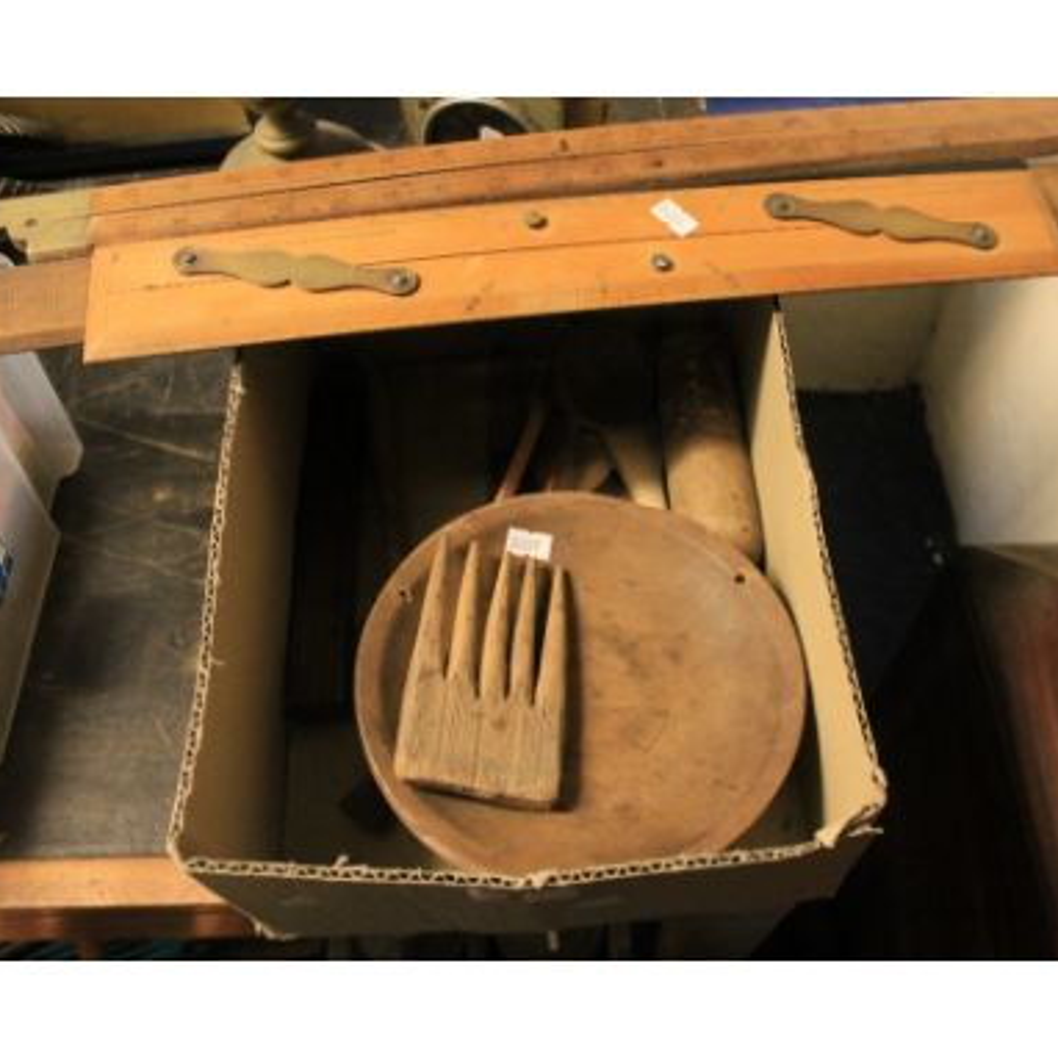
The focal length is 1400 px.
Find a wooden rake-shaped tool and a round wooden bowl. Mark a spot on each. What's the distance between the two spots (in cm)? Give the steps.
Wooden rake-shaped tool: at (488, 685), depth ≈ 72.9 cm
Round wooden bowl: at (627, 688), depth ≈ 75.6 cm
Difference across the image ≈ 7.3 cm
Depth difference = 75.6 − 72.9 = 2.7 cm
Straight-line distance = √(difference across the image² + depth difference²) = √(7.3² + 2.7²) = 7.8 cm
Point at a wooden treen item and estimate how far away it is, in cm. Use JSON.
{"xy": [580, 167], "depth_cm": 75.5}
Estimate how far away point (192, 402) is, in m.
0.935
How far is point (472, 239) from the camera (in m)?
0.721
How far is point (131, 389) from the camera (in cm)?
94.1
